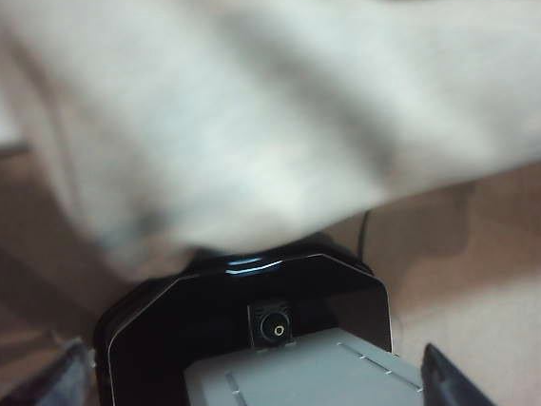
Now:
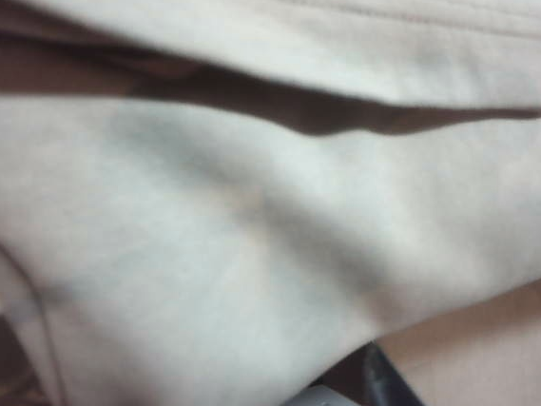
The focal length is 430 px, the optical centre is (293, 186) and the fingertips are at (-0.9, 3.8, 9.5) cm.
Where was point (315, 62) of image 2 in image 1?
out of view
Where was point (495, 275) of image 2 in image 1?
[498, 149]
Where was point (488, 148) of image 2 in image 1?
[487, 20]
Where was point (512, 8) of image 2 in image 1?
out of view
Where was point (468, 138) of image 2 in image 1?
[468, 8]
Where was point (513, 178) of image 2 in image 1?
[513, 51]
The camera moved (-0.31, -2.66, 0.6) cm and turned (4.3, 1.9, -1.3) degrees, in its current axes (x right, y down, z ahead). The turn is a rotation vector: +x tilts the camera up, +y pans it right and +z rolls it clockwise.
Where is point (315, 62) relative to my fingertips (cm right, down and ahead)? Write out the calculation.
Same point in image 1: out of view, so can't triangulate
Estimated depth ≈ 8.4 cm
Right of the camera = (x - centre x) * depth / focal length = (315 - 293) * 8.4 / 430 = 0.4 cm
Down from the camera = (y - centre y) * depth / focal length = (62 - 186) * 8.4 / 430 = -2.4 cm
From the fingertips = (right, down, depth) - fingertips = (0.4, -2.4, 8.4) - (-0.9, 3.8, 9.5) = (1.3, -6.2, -1.1) cm
Between the fingers? no
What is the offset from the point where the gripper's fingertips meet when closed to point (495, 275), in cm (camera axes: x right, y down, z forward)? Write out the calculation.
Same point in image 1: (498, 149)
Lens distortion: small
With the camera's turn undone = (498, 149) rotated by (-4.3, -1.9, 1.3) degrees = (481, 186)
Disparity in y = 186 - 275 = -89 px
Pixels from centre = 186 - 186 = 0 px
Depth = (focal length * move down - pixels from centre * move ahead) / disparity = (430 * (-2.66) - 0 * 0.6) / (-89) = (-1143.8 - 0) / (-89) = -1143.8 / (-89) = 12.9 cm
Right of the camera = (x - centre x) * depth / focal length = (495 - 293) * 12.9 / 430 = 6.1 cm
Down from the camera = (y - centre y) * depth / focal length = (275 - 186) * 12.9 / 430 = 2.7 cm
From the fingertips = (right, down, depth) - fingertips = (6.1, 2.7, 12.9) - (-0.9, 3.8, 9.5) = (7.0, -1.1, 3.4) cm
Between the fingers? no
